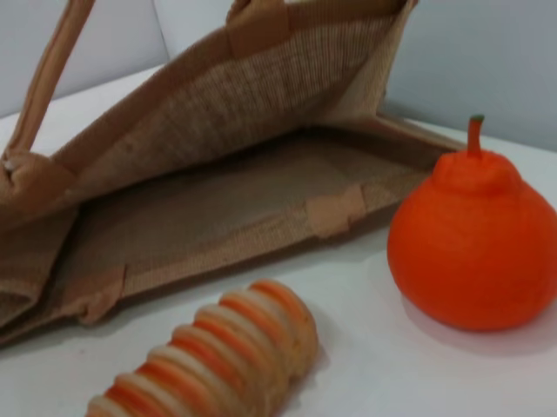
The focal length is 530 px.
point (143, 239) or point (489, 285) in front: point (489, 285)
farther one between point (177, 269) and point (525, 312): point (177, 269)
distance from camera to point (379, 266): 12.8 inches
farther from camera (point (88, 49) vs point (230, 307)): point (88, 49)
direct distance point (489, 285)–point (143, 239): 9.6 inches
